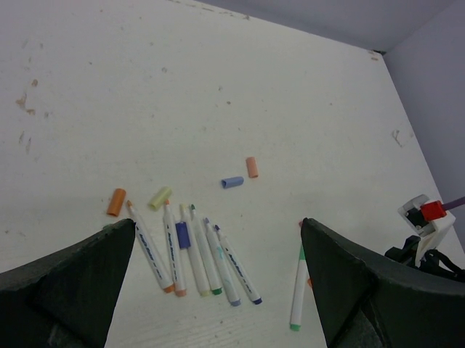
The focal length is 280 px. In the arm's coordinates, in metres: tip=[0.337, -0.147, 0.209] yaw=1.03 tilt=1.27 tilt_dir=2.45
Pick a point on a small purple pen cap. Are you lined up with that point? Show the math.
Small purple pen cap: pixel (182, 228)
Where the gripper would land, going straight down: (149, 259)
Error right in the picture ≈ 0.033 m
Error up in the picture ≈ 0.038 m
Picture right, in the arm's axes = (cos(yaw), sin(yaw)) = (cos(1.03), sin(1.03)) = (0.515, 0.857)
Picture up, in the arm's axes = (-sin(yaw), cos(yaw)) = (-0.857, 0.515)
Move = error right * picture right + error up * picture up = 0.033 * (0.515, 0.857) + 0.038 * (-0.857, 0.515) = (-0.016, 0.048) m
New position = tip + move = (0.337, -0.147) + (-0.016, 0.048) = (0.321, -0.099) m
Distance to move = sqrt((-0.016)^2 + 0.048^2) = 0.051 m
Lined up (within 0.02 m)? 0.051 >= 0.02, so no
